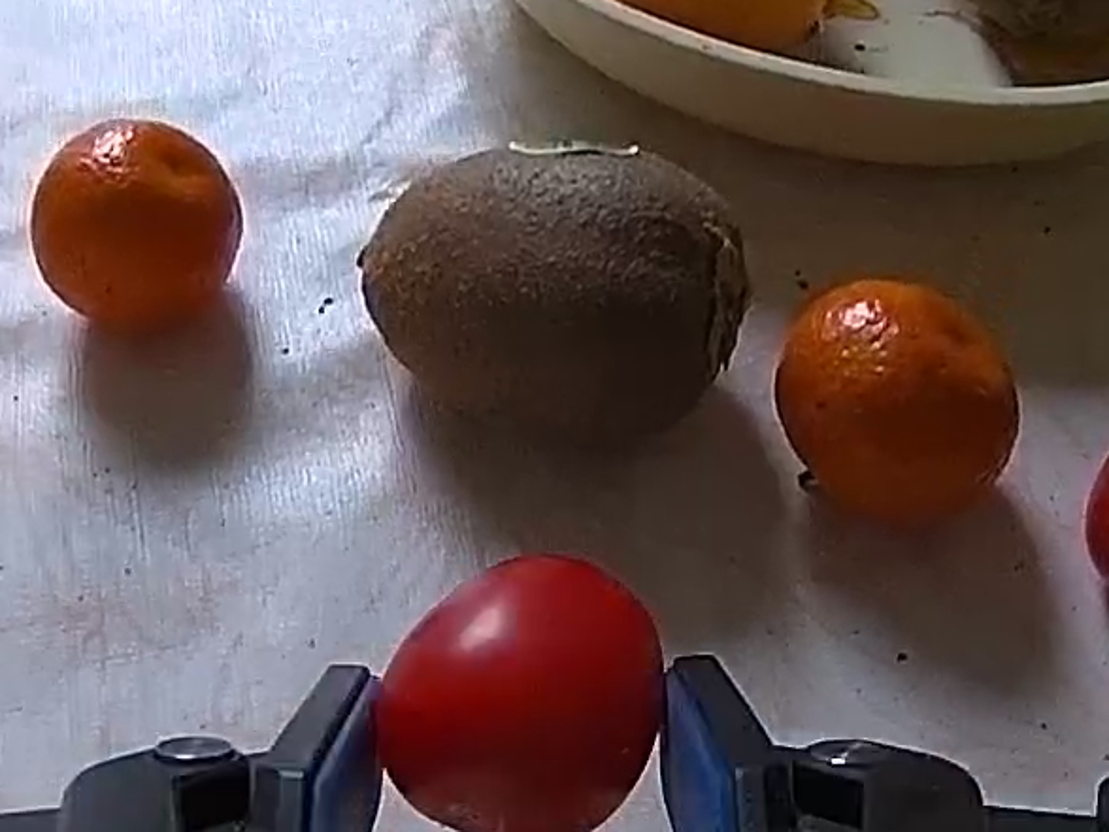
Which statement about distance from the camera is false: the brown kiwi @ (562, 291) is nearer or the tomato @ (521, 700) is nearer?
the brown kiwi is nearer
Applying a synthetic depth-of-field filter focused right near the lens, which would lose less detail, the brown kiwi or the tomato @ (521, 700)?
the tomato
